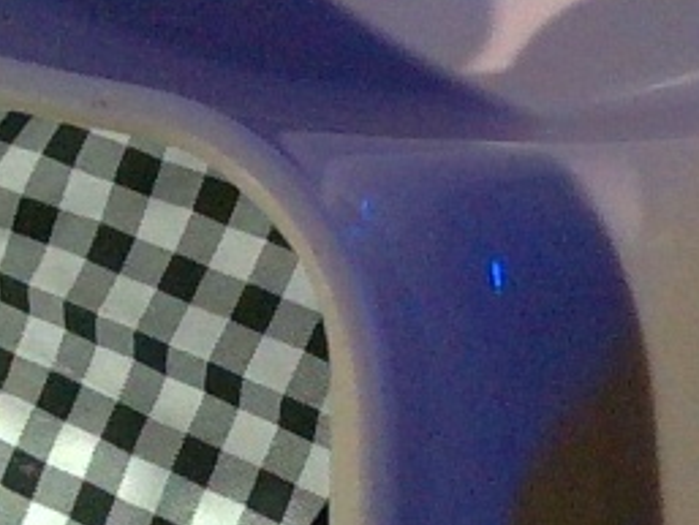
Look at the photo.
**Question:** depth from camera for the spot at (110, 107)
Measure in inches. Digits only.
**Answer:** 3.1

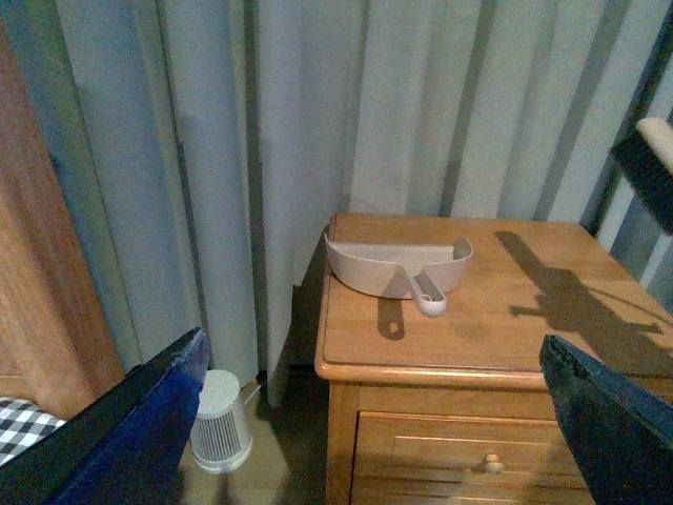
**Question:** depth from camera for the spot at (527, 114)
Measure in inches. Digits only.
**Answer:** 28.1

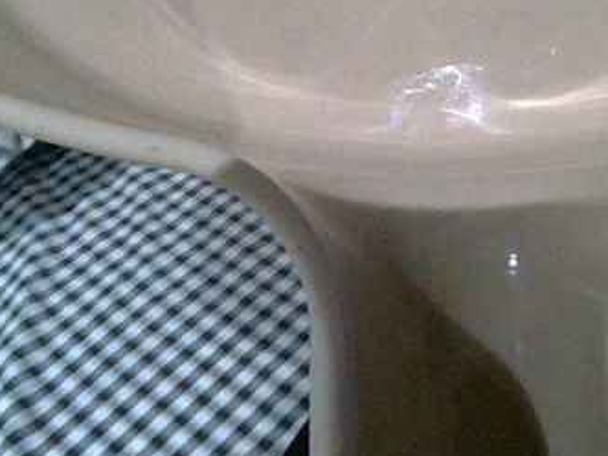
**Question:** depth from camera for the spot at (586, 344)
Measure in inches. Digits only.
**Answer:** 2.7

